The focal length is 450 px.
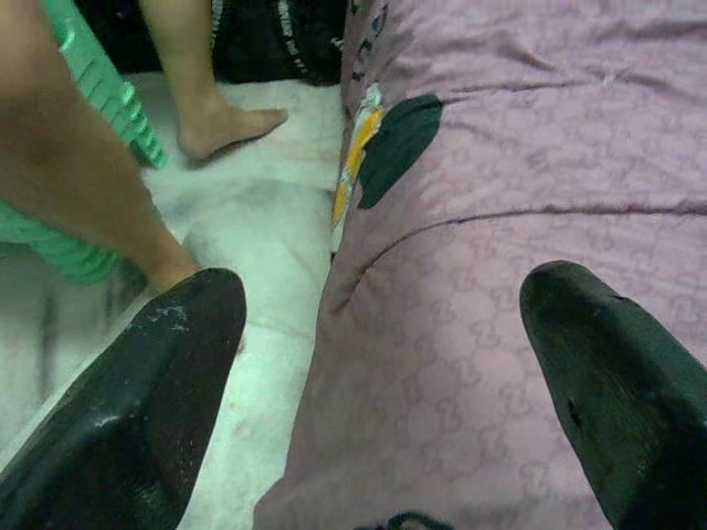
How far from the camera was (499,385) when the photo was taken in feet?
0.669

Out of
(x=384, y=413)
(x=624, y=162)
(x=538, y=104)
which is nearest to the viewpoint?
(x=384, y=413)

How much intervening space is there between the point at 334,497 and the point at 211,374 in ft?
0.752

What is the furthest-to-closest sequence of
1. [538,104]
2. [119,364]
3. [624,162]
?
[538,104] → [624,162] → [119,364]

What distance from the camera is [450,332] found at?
228mm

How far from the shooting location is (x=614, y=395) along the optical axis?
6.7 cm

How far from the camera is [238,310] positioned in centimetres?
9.9

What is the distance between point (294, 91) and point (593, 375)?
1.030 m

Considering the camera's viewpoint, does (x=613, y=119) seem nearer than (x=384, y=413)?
No

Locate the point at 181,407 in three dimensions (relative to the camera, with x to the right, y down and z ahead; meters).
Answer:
(-0.026, 0.022, 0.068)

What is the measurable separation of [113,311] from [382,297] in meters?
0.609

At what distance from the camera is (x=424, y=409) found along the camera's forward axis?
22.2cm

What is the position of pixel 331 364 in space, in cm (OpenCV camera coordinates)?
(-1.9, 7.9, 35.3)

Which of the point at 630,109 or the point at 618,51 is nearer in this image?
the point at 630,109

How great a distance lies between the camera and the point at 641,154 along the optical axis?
289 mm

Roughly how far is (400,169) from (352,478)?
0.214 meters

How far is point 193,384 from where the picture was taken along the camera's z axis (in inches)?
2.87

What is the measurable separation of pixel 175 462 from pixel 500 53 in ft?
1.250

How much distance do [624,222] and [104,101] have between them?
2.513 feet

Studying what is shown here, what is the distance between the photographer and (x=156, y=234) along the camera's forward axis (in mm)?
569

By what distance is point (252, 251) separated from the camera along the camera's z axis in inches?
30.49

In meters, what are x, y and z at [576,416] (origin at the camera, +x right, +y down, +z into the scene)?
(0.040, 0.028, 0.081)

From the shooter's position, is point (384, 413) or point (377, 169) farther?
point (377, 169)
